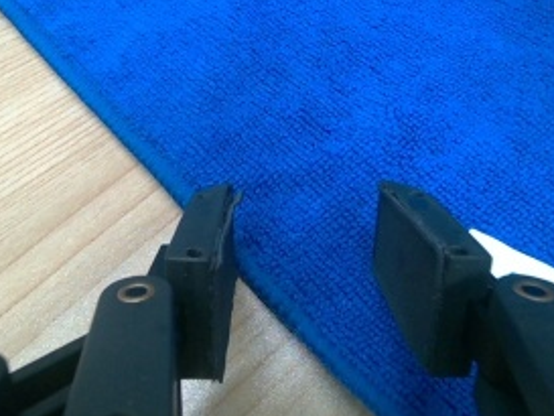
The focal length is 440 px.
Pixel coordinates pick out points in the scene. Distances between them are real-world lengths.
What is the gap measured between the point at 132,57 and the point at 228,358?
10.0cm

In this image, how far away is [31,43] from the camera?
0.15 meters

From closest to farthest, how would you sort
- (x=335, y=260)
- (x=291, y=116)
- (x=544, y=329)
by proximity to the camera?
1. (x=544, y=329)
2. (x=335, y=260)
3. (x=291, y=116)

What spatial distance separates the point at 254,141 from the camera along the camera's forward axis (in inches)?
4.73

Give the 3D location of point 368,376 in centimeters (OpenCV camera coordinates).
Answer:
(2.0, 3.7, 9.8)

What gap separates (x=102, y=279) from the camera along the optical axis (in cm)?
11.3

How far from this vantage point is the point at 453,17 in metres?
0.14

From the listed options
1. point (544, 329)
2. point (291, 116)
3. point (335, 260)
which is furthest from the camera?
point (291, 116)

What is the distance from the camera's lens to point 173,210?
0.12 metres

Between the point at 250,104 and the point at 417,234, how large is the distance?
2.87 inches

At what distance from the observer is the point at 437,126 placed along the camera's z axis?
112 mm

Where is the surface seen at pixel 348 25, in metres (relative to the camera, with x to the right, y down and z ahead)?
(0.023, -0.060, 0.143)

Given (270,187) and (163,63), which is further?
(163,63)

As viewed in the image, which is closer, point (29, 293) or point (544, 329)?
point (544, 329)

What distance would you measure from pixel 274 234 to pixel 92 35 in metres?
0.10

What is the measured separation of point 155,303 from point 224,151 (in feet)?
0.20

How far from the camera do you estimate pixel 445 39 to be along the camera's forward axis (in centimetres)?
13.1

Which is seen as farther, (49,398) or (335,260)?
(335,260)

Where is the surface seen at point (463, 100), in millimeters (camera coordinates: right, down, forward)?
(49, -28, 116)

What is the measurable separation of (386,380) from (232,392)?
0.04 meters

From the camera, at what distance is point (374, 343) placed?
0.10 meters

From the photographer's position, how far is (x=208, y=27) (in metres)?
0.15

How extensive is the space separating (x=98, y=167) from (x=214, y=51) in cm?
5.2
